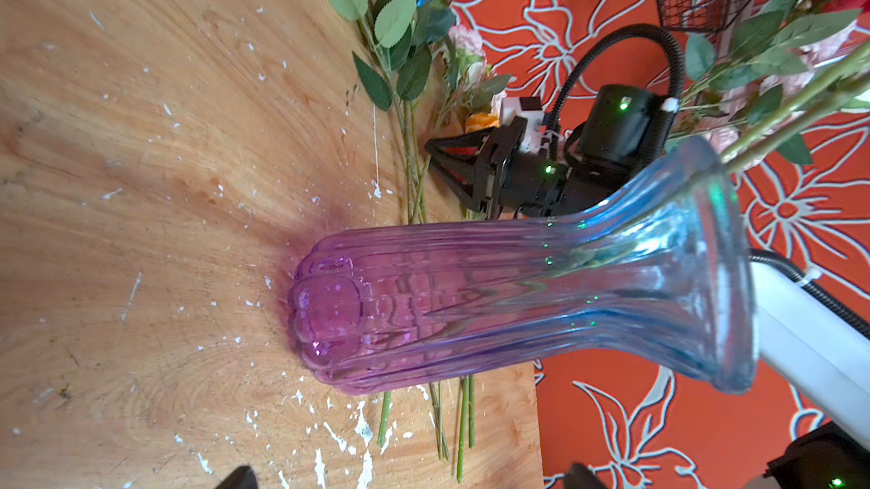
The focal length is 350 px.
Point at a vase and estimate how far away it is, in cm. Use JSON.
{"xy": [426, 303], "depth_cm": 18.5}
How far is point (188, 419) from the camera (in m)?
0.173
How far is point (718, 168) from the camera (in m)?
0.119
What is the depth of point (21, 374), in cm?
12.8
